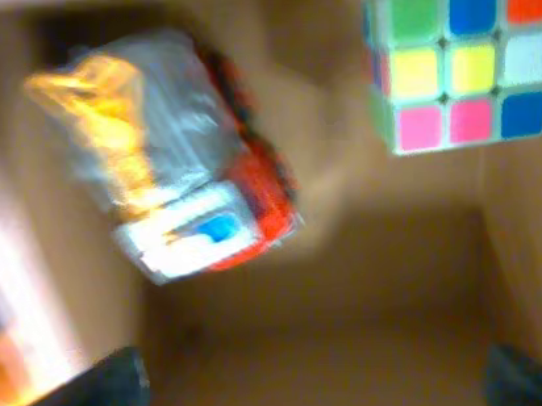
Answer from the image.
How far ahead along the tool axis is the cube at [457, 32] from the TCP? [centimetres] Just the number.
Answer:
8.1
How far across, left or right, is the cube at [457, 32] from the jaws? [centimetres]
Answer:
right 4.5
How should the TCP move vertically in its camera image, up or down, to point straight at the cube at [457, 32]?
Answer:
up
